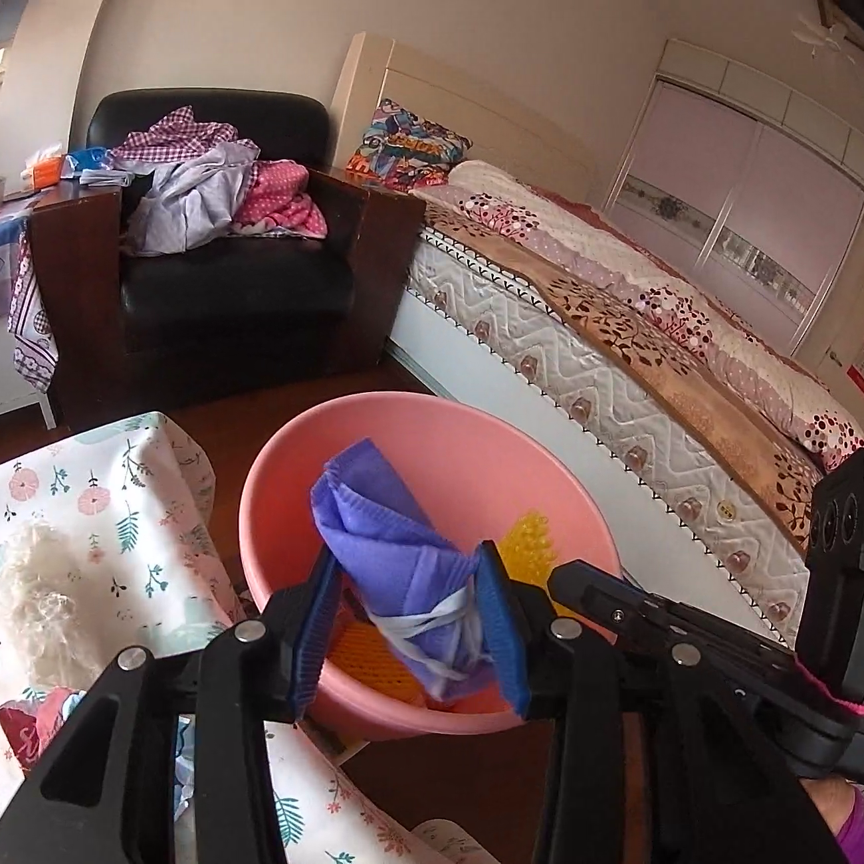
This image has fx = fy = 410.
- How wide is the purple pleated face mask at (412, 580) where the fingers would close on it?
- 0.031 m.
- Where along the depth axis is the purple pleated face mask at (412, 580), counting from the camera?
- 0.111 m.
